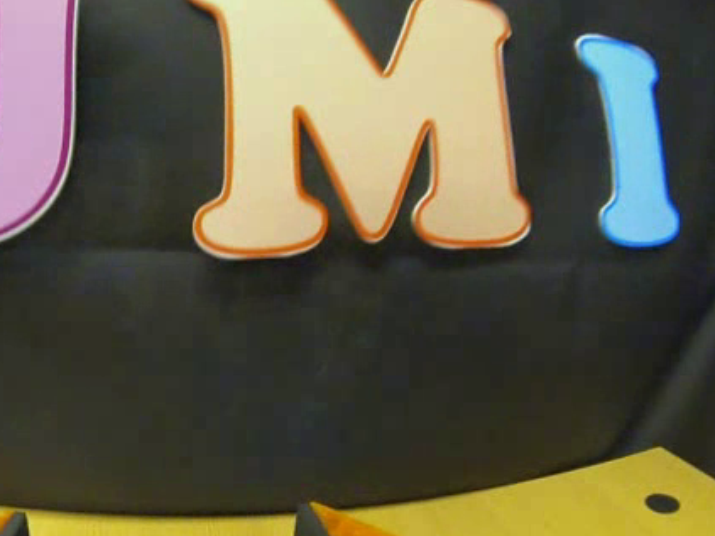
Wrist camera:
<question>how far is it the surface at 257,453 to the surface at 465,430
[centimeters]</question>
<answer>22.6 cm</answer>
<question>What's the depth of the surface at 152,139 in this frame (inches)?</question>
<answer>15.3 in</answer>
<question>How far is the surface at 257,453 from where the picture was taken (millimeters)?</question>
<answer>483 mm</answer>
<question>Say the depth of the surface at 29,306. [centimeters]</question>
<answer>37.8 cm</answer>
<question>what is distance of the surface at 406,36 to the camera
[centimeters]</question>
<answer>46.4 cm</answer>
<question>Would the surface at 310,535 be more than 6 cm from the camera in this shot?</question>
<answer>Yes</answer>
